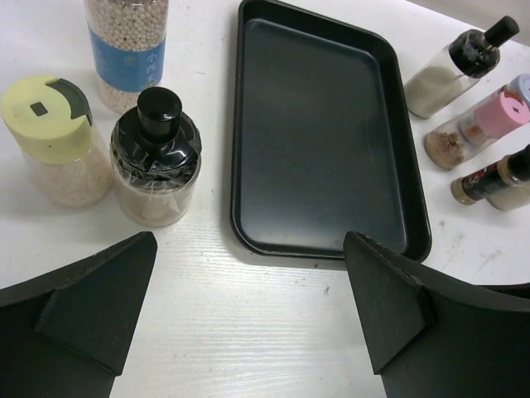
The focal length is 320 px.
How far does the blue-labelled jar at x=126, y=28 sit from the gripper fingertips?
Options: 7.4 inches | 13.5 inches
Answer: 7.4 inches
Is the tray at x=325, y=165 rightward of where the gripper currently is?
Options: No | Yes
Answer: Yes
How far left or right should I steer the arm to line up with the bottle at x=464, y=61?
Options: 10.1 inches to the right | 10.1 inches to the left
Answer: 10.1 inches to the right
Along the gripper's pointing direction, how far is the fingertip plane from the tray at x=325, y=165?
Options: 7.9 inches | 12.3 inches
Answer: 7.9 inches
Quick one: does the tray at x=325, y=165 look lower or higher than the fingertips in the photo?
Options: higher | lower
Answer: higher
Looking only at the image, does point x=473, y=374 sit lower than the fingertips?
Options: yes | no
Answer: yes
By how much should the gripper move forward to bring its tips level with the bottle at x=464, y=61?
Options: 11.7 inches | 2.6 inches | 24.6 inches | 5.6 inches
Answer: 11.7 inches
